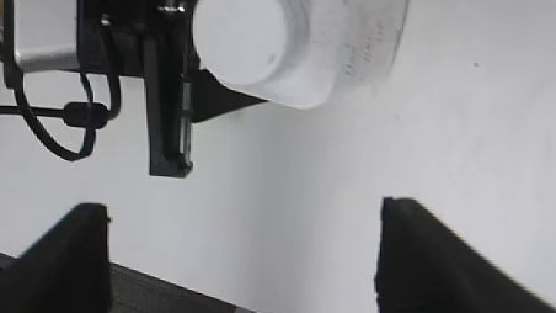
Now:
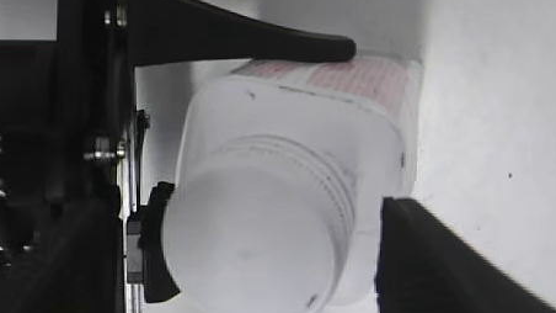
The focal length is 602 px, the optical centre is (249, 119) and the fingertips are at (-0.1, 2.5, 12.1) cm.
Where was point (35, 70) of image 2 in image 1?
out of view
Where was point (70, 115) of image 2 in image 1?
out of view
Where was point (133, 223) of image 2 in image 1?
[188, 76]
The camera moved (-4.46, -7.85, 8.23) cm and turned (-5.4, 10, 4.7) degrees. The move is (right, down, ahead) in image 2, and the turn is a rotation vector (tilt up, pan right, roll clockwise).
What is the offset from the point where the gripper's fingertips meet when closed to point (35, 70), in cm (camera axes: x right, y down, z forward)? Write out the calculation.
Same point in image 1: out of view, so can't triangulate
Depth by eye ≈ 16.4 cm
Right of the camera = (x − centre x) × depth / focal length = (35 − 249) × 16.4 / 602 = -5.8 cm
Down from the camera = (y − centre y) × depth / focal length = (70 − 119) × 16.4 / 602 = -1.3 cm
Offset = (right, down, depth) − fingertips = (-5.8, -1.3, 16.4) − (-0.1, 2.5, 12.1) = (-5.7, -3.8, 4.3) cm
Between the fingers? no
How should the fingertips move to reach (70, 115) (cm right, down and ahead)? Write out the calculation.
Same point in image 1: out of view, so can't triangulate
Depth by eye ≈ 16.4 cm
Right of the camera = (x − centre x) × depth / focal length = (70 − 249) × 16.4 / 602 = -4.9 cm
Down from the camera = (y − centre y) × depth / focal length = (115 − 119) × 16.4 / 602 = -0.1 cm
Offset = (right, down, depth) − fingertips = (-4.9, -0.1, 16.4) − (-0.1, 2.5, 12.1) = (-4.8, -2.6, 4.3) cm
Between the fingers? no
